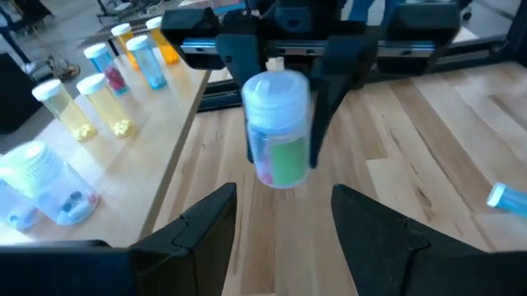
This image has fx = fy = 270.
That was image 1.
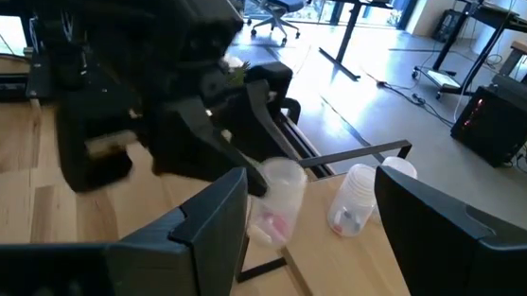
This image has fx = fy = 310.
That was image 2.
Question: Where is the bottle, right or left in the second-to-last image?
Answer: Left.

